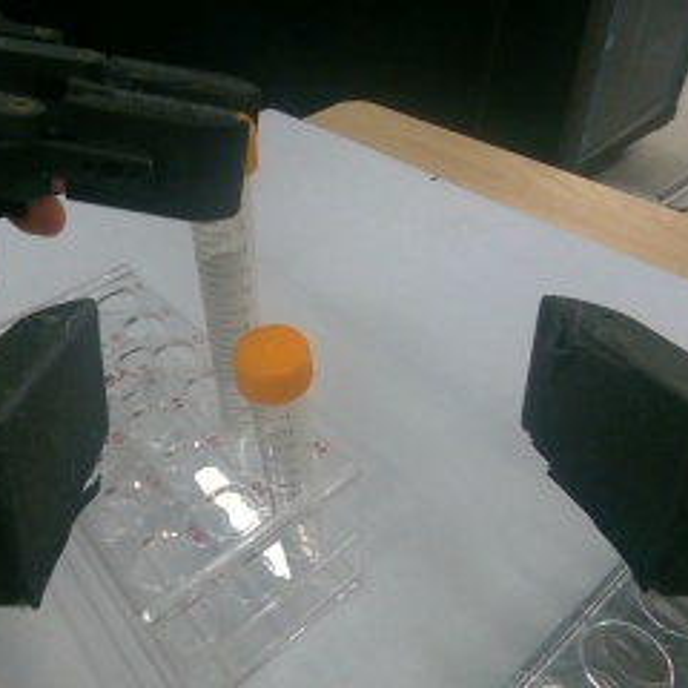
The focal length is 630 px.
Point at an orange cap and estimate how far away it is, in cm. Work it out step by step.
Pixel: (273, 368)
Opposite edges: (233, 364), (311, 364)
Size in pixels = 311 - 233 = 78 px
Physical size ≈ 2.0 cm
Distance = focal length × physical size / size in pixels = 630 × 2.0 / 78 = 16.2 cm
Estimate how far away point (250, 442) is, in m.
0.20
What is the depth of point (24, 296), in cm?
40.1
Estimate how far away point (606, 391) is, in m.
0.07
